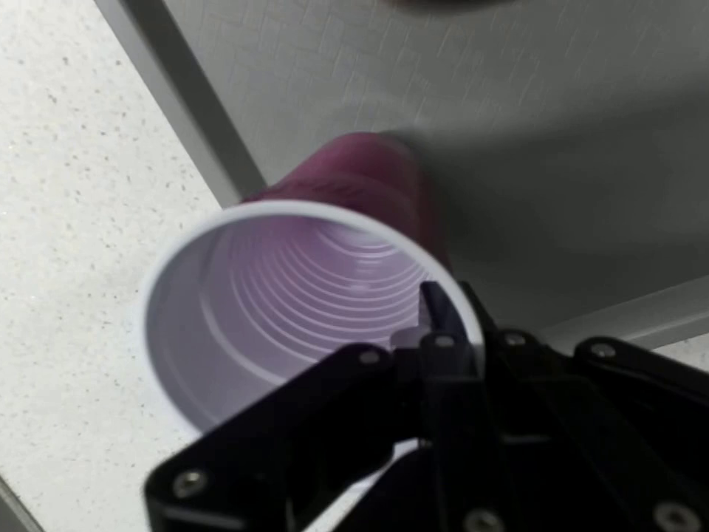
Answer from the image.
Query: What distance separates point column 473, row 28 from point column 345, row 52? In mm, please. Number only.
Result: 54
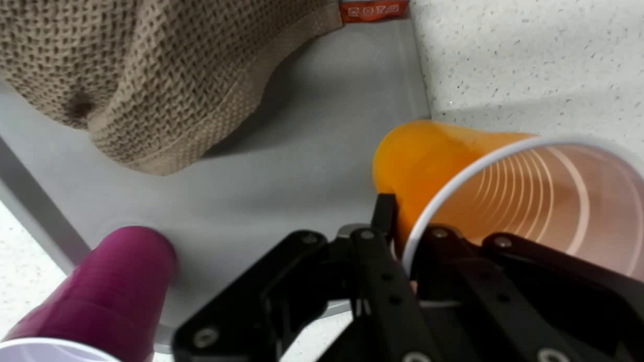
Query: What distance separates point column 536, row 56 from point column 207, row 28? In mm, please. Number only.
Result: 220
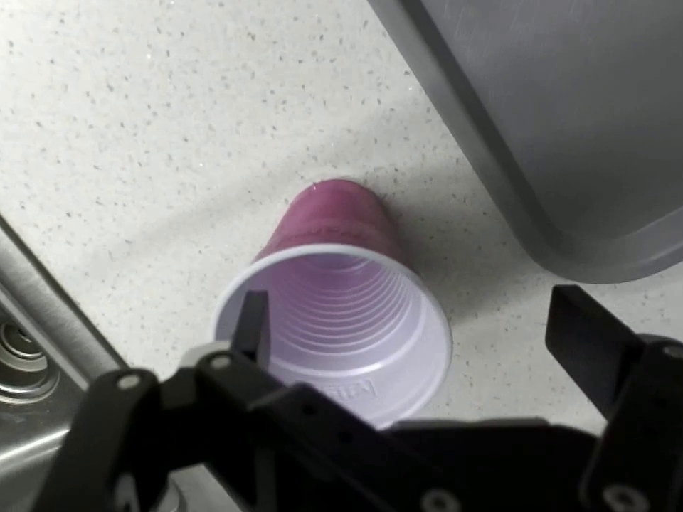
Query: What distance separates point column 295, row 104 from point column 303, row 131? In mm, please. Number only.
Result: 15
